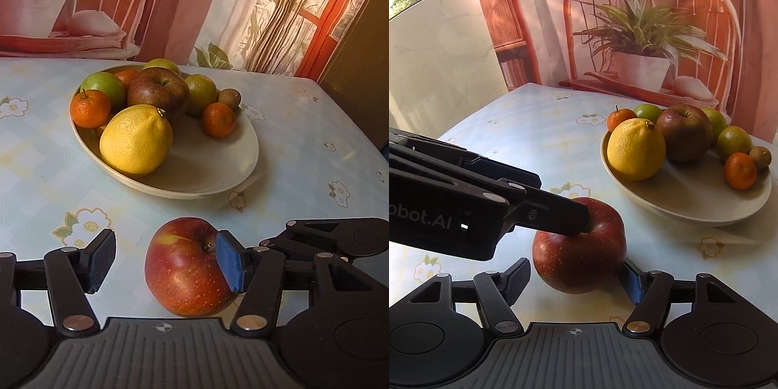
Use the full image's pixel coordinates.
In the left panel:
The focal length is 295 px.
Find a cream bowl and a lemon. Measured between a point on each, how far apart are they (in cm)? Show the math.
Cream bowl: pixel (209, 191), depth ≈ 23.7 cm
Lemon: pixel (134, 140), depth ≈ 21.4 cm
Difference in the image plane ≈ 7.1 cm
Depth difference = 23.7 - 21.4 = 2.3 cm
Straight-line distance = √(difference in the image plane² + depth difference²) = √(7.1² + 2.3²) = 7.5 cm
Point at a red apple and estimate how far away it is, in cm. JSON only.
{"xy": [185, 270], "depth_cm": 14.8}
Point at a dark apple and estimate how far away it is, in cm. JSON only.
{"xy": [159, 93], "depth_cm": 25.6}
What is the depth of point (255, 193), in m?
0.289
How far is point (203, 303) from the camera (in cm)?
14.6
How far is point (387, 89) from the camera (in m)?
0.615
